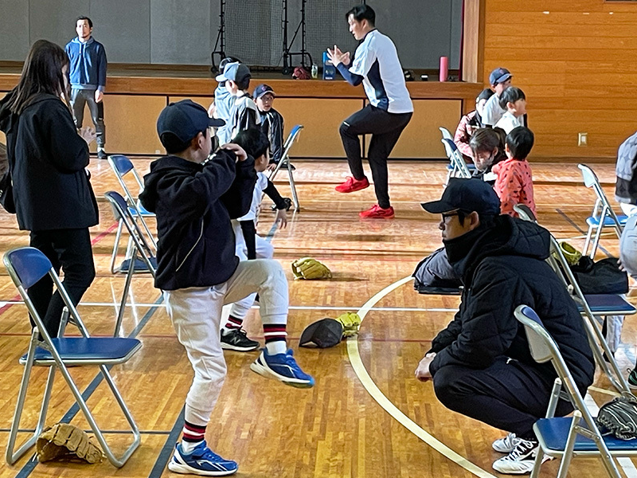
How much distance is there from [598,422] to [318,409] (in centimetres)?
157

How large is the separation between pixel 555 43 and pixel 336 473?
10.9 m

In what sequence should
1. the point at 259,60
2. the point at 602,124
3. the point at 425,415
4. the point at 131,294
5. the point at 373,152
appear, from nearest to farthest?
the point at 425,415 < the point at 131,294 < the point at 373,152 < the point at 602,124 < the point at 259,60

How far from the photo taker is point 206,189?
326 cm

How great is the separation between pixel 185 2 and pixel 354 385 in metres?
13.8

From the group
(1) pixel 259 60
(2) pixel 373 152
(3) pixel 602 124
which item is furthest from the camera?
(1) pixel 259 60

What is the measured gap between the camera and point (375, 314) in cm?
582

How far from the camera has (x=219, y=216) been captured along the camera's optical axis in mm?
3473

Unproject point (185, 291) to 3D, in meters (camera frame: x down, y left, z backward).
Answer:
(0.19, 0.49, -3.42)

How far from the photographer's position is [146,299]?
242 inches

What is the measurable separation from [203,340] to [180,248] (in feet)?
1.16

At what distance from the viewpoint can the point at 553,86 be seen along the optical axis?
1333 centimetres

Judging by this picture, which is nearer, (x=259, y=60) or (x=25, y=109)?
(x=25, y=109)

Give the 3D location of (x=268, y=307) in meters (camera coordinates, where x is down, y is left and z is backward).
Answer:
(0.26, 0.18, -3.43)

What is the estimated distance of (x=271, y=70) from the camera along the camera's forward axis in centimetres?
1610

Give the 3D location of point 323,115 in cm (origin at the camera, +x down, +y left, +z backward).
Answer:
(-179, -7, -1335)

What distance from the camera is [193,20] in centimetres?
1715

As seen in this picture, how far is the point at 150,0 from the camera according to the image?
17.1 metres

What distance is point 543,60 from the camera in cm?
1327

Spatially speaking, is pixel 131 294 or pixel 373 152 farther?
pixel 373 152

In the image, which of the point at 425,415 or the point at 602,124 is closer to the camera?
the point at 425,415

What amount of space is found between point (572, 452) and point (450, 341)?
88cm

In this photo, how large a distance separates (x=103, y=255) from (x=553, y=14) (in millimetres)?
8402
